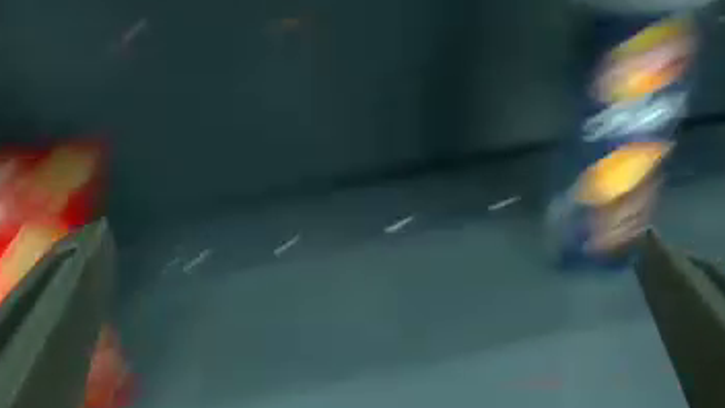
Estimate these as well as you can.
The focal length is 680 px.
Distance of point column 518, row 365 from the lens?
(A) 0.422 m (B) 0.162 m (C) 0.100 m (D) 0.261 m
A
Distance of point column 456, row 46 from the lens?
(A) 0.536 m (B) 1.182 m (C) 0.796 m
A
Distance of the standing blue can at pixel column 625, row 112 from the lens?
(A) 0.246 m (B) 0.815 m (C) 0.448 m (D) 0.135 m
C
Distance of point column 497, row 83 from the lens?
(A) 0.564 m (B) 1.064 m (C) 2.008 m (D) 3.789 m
A
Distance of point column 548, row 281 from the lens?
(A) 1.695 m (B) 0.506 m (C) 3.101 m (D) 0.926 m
B
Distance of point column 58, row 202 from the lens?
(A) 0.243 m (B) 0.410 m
B
